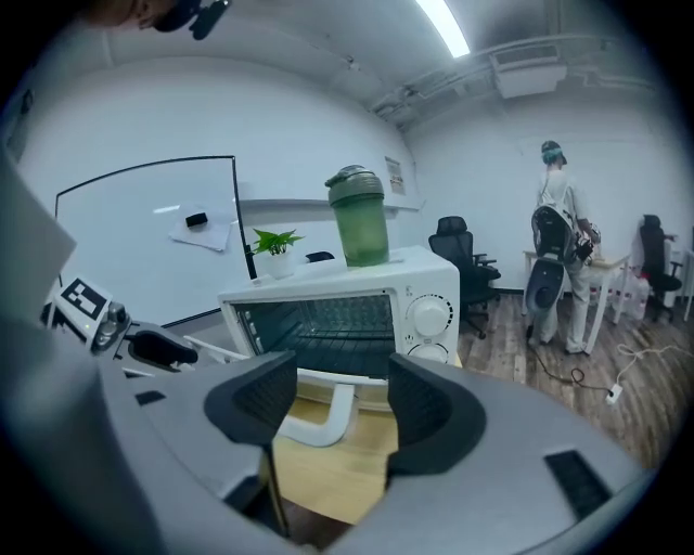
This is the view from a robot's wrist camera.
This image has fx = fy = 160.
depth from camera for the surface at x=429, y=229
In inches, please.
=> 109.7 in
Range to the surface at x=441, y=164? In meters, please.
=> 2.287 m
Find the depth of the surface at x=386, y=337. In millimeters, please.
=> 435 mm
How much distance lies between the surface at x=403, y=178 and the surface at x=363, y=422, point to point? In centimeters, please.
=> 301.2 cm
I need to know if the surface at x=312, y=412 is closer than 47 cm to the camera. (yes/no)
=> yes
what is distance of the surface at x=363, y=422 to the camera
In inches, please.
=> 9.3 in
